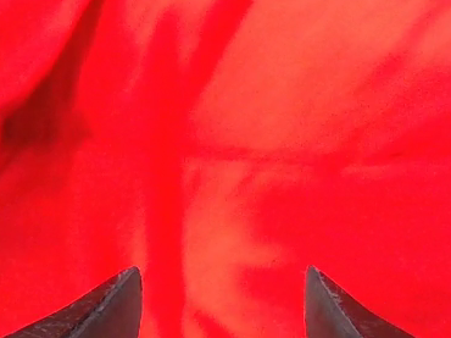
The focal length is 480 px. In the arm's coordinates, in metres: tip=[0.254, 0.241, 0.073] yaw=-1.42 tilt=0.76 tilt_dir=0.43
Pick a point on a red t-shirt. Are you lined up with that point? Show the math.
Red t-shirt: at (326, 116)
Where the gripper would land, going straight down: (262, 246)
Error right in the picture ≈ 0.025 m
Error up in the picture ≈ 0.054 m
Picture right, in the arm's axes = (cos(yaw), sin(yaw)) = (cos(-1.42), sin(-1.42)) = (0.150, -0.989)
Picture up, in the arm's axes = (-sin(yaw), cos(yaw)) = (0.989, 0.150)
Move = error right × picture right + error up × picture up = 0.025 × (0.150, -0.989) + 0.054 × (0.989, 0.150) = (0.057, -0.017) m
Target = tip + move = (0.254, 0.241) + (0.057, -0.017) = (0.311, 0.224) m
Distance to move = √(0.057² + (-0.017)²) = 0.059 m
Lined up (within 0.02 m)? 0.059 ≥ 0.02, so no
